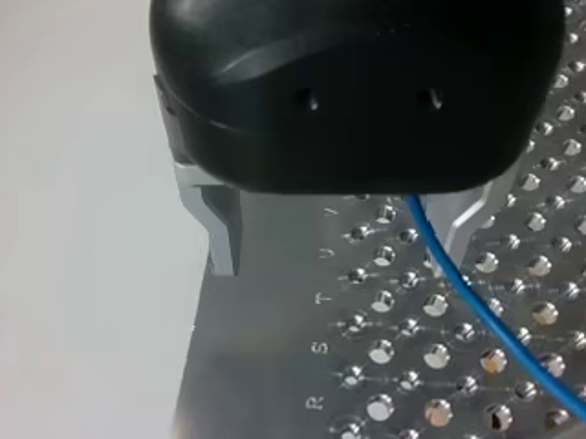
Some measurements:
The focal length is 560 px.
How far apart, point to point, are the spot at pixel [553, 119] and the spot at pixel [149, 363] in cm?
21 cm
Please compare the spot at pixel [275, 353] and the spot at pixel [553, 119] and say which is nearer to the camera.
the spot at pixel [275, 353]
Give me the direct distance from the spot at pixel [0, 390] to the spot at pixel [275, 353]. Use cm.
10 cm
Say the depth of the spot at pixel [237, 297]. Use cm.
22 cm
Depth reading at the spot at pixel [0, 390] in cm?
21 cm
